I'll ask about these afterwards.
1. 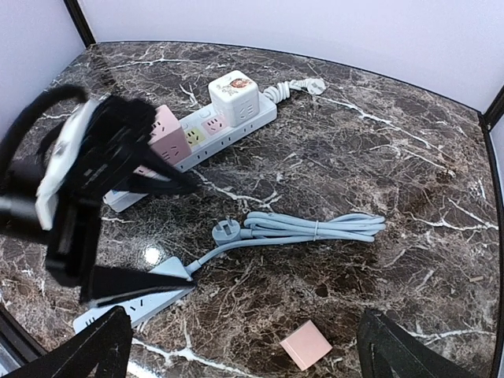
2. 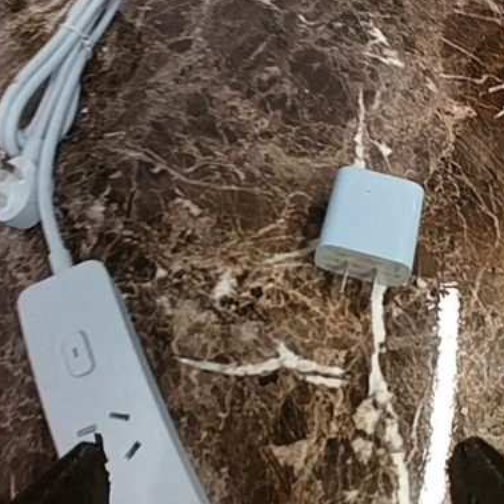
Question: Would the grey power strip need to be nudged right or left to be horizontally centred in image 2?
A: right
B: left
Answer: A

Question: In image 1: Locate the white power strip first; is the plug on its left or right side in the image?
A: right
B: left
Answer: A

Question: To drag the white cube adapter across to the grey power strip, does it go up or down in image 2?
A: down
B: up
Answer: A

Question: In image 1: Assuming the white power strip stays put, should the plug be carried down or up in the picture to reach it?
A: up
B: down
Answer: B

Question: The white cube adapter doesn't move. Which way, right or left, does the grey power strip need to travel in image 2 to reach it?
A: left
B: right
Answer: B

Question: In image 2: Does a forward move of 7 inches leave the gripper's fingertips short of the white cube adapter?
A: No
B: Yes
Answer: A

